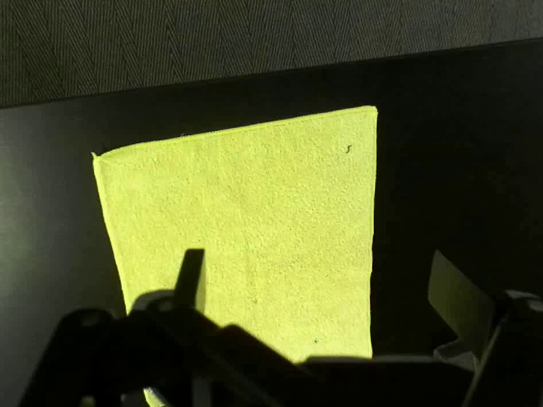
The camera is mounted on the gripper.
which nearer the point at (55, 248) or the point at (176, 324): point at (176, 324)
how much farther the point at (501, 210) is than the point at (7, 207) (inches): 5.0
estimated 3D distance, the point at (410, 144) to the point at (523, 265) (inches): 10.1
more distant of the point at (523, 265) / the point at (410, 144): point at (523, 265)
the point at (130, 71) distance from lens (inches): 41.8
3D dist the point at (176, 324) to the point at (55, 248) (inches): 16.6
